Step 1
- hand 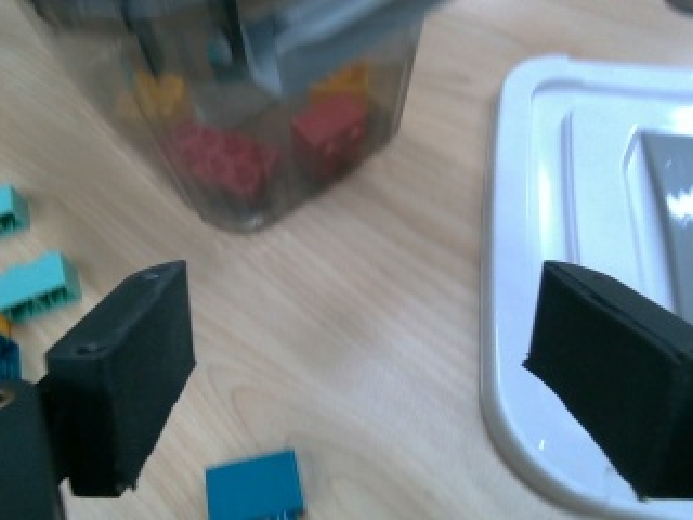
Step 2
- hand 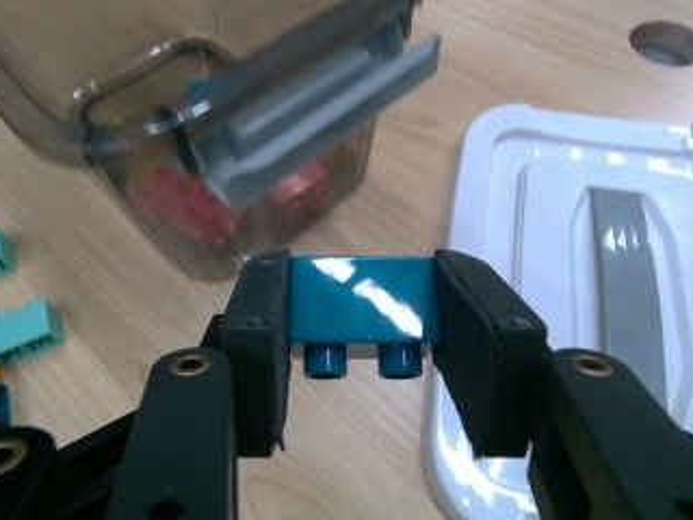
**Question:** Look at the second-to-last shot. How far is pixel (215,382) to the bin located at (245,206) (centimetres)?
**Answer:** approx. 7.7 cm

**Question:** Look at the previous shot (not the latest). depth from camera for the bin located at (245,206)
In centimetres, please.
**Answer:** approx. 20.9 cm

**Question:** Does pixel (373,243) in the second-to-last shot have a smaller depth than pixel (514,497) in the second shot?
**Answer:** no

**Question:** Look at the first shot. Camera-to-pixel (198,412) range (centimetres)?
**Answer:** approx. 18.5 cm

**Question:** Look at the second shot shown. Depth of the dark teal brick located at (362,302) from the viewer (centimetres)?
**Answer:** approx. 8.9 cm

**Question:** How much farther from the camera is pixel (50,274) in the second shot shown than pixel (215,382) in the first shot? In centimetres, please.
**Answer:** 5.9 cm

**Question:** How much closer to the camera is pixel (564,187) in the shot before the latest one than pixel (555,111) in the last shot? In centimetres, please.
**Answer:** 7.2 cm

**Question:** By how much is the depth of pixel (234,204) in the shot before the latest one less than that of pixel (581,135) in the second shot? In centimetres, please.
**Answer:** 7.9 cm

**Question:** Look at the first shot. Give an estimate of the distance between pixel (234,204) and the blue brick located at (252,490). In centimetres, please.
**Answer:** approx. 11.4 cm

